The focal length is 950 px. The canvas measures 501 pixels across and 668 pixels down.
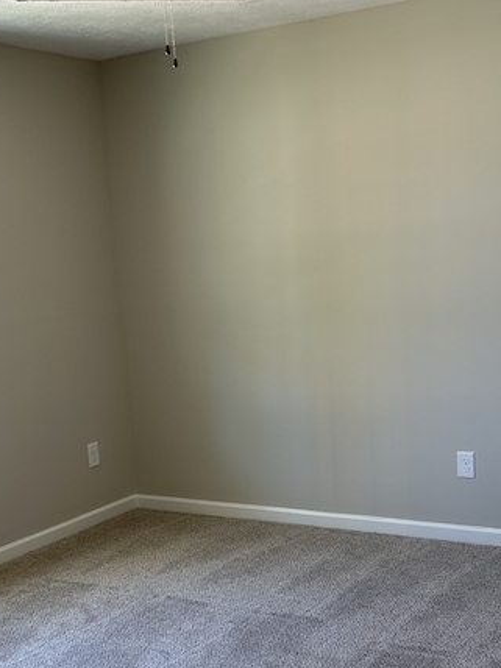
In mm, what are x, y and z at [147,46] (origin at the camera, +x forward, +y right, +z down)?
(4912, -518, -1425)

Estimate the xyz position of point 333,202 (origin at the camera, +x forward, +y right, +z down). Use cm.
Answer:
(467, 40, -62)

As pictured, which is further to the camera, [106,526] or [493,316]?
[106,526]

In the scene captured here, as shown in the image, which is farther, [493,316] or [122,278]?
[122,278]

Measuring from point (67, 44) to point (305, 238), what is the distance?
4.87ft

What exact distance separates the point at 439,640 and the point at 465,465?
4.01 feet

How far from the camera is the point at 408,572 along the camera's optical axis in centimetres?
406

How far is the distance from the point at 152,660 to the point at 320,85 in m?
2.79

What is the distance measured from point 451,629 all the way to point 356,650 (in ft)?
1.28

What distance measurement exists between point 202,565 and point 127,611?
0.58 m

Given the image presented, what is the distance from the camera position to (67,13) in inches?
163

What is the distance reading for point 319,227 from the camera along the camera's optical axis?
472cm

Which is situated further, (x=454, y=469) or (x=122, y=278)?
(x=122, y=278)

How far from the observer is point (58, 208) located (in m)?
4.96

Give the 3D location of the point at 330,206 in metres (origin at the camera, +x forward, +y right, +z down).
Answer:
(4.68, 0.38, -0.60)

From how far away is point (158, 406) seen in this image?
17.5 ft

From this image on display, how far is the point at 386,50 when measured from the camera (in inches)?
176

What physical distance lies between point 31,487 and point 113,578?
2.54 feet

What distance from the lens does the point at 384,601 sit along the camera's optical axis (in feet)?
12.2

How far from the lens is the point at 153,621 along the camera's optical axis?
3.67 meters

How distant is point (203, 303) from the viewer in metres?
5.11
